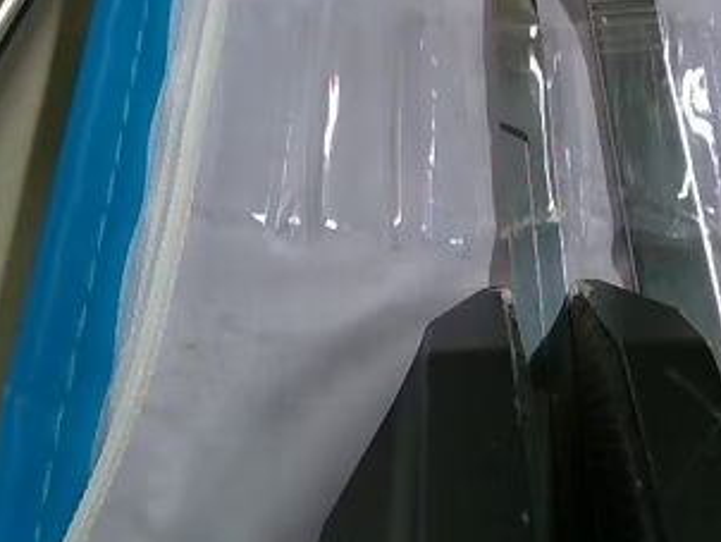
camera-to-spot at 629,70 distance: 11.6 cm.
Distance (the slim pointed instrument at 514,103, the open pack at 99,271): 5.2 cm.
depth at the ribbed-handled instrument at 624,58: 11.7 cm.
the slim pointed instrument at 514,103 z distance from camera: 11.6 cm.
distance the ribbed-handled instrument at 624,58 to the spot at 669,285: 3.1 cm.
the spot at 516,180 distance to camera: 10.9 cm.
